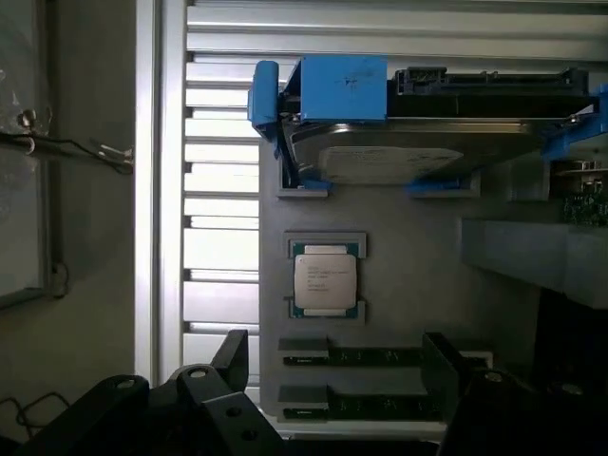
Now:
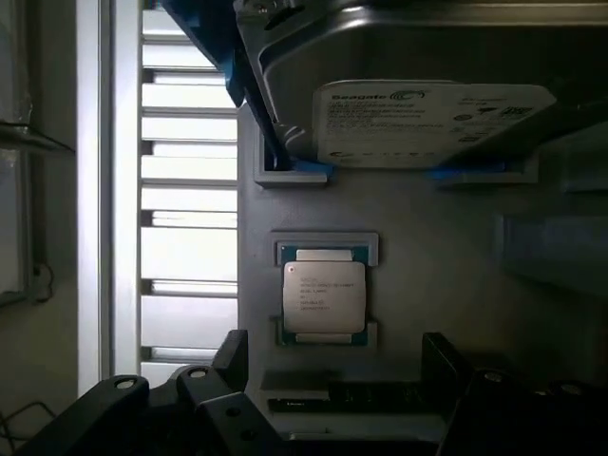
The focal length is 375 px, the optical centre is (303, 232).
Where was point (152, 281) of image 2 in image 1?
[190, 271]
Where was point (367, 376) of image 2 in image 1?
[358, 343]
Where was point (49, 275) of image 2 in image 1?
[65, 274]
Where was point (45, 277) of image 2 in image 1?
[61, 275]
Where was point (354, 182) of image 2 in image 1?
[348, 194]
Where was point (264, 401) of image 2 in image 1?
[280, 359]
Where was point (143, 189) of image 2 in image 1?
[186, 199]
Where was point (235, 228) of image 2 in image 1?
[257, 229]
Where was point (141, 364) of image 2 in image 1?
[183, 335]
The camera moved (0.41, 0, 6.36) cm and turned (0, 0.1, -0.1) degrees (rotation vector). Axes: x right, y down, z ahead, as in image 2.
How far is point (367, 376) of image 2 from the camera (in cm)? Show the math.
In image 1: (358, 343)
Lens distortion: small
With the camera's turn undone = (358, 343) rotated by (0, -0.1, 0.1) degrees = (357, 343)
Disparity in y = 343 - 376 = -33 px
Pixels from centre = 343 - 232 = 111 px
Depth = (focal length · move down - pixels from centre · move ahead) / disparity = (375 · 0 - 111 · 6.36) / (-33) = (0 - 705.96) / (-33) = -705.96 / (-33) = 21.4 cm
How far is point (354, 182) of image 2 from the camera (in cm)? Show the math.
In image 1: (348, 194)
Lens distortion: small
With the camera's turn undone = (348, 194) rotated by (0, -0.1, 0.1) degrees = (347, 194)
Disparity in y = 194 - 182 = 12 px
Pixels from centre = 194 - 232 = -38 px
Depth = (focal length · move down - pixels from centre · move ahead) / disparity = (375 · 0 - (-38) · 6.36) / 12 = (0 - (-241.68)) / 12 = 241.68 / 12 = 20.1 cm
